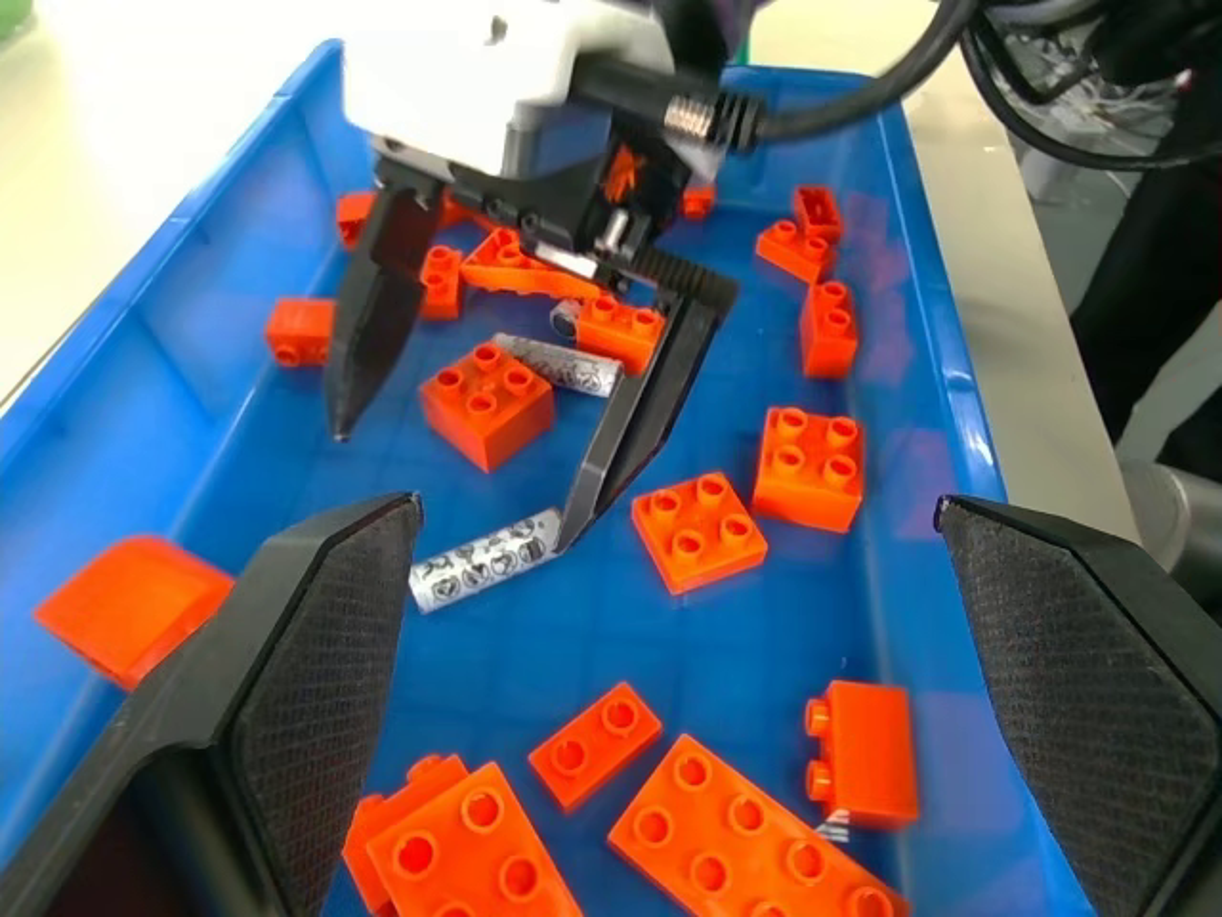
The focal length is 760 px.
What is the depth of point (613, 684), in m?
0.200
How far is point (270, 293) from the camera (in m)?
0.266
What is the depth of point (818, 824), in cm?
17.4
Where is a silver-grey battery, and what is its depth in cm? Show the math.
Location: (516, 549)
Opposite edges: (480, 539), (497, 581)
Apparent span = √((497 - 480)² + (581 - 539)²) = 45 px
Actual span ≈ 1.3 cm
Depth = focal length · actual span / apparent span = 760 · 1.3 / 45 = 22.0 cm
